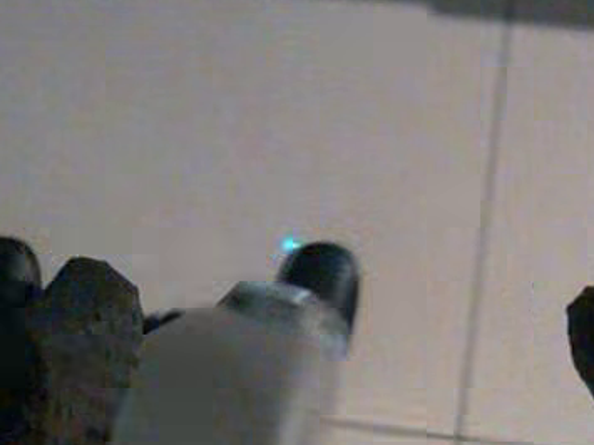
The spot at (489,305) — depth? Roughly 590 millimetres.
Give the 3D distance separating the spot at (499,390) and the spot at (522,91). Roughly 270 millimetres.
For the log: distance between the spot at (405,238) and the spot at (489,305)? Roughly 97 millimetres.
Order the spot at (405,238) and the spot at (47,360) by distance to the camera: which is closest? The spot at (47,360).
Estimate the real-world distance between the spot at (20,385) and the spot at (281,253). Roughly 529 millimetres.
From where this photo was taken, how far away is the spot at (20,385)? Roughly 69 millimetres.
